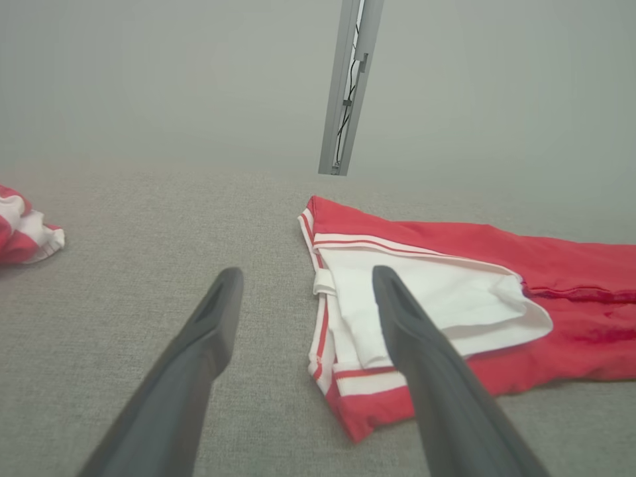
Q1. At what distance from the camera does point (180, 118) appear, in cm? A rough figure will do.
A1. 69 centimetres or so.

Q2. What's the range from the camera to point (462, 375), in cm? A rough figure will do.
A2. 7 centimetres from the camera.

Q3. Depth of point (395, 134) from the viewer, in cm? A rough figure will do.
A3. Roughly 74 centimetres from the viewpoint.

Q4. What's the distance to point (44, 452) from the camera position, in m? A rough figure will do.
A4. Roughly 0.13 metres.

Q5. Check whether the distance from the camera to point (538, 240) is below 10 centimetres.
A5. nope

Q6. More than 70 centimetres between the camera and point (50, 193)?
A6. nope

